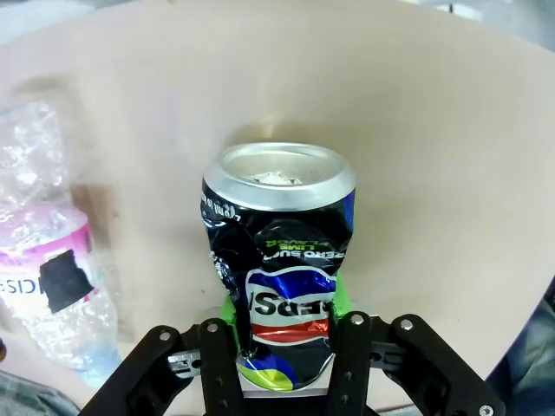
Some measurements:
Does the point at (528,55) or the point at (81,358) sit farther from the camera? Reply in plain English.
Of the pair the point at (528,55) and the point at (81,358), the one farther out is the point at (81,358).

Farther one, the point at (524,152) or the point at (97,371)? Reply in plain English.
Of the point at (524,152) and the point at (97,371), the one farther from the camera is the point at (97,371).

If I'm looking through this camera, how far away is the point at (485,178) (mm)? Reply in plain English.
Looking through the camera, the point at (485,178) is about 137 mm away.

Estimate the camera's range to the point at (290,254). Give it in mm. Reply in plain English.
The camera sees the point at (290,254) at a depth of 102 mm.

Range to the point at (186,20) (mm)? Reply in plain English.
In this image, the depth of the point at (186,20) is roughly 100 mm.

From the point at (524,152), how far is the point at (81,358) (mm)? Reply in plain English.
The direct distance between the point at (524,152) and the point at (81,358) works out to 262 mm.

Between the point at (290,254) and the point at (528,55), how far is it (mm)? Reply in plain English.
In the real scene, the point at (528,55) and the point at (290,254) are separated by 149 mm, point to point.

Quick check: how far is the point at (186,20) from the point at (485,178) (mm)? Reply in plain English.
The point at (485,178) lies at a distance from the point at (186,20) of about 155 mm.

